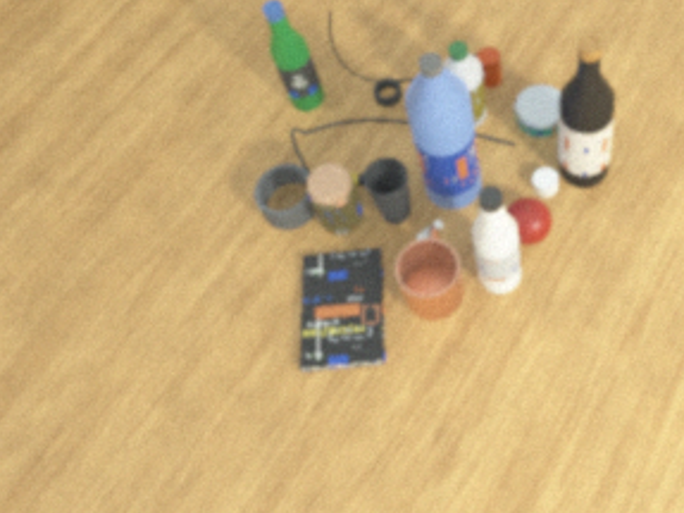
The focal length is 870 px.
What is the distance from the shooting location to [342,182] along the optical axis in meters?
1.269

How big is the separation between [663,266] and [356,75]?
60.0 cm

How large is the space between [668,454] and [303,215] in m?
0.614

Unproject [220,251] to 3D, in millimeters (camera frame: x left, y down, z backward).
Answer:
(186, -10, -1387)

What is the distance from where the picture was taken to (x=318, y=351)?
126.7cm

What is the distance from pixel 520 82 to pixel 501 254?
39.6 centimetres

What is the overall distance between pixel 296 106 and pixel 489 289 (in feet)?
1.520

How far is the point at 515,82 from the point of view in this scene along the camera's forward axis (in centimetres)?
141.4

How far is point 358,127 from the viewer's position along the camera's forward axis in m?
1.437

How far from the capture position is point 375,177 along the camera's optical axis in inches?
51.16

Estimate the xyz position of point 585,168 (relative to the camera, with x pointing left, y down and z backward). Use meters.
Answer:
(-0.355, -0.127, -1.251)

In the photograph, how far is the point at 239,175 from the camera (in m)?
1.443

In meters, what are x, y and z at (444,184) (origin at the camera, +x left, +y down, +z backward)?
(-0.149, -0.104, -1.271)

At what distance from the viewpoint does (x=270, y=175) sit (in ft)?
4.520

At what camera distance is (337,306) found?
1.291 meters

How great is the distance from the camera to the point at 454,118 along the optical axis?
3.700 feet

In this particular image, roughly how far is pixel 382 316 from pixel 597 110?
1.370 feet
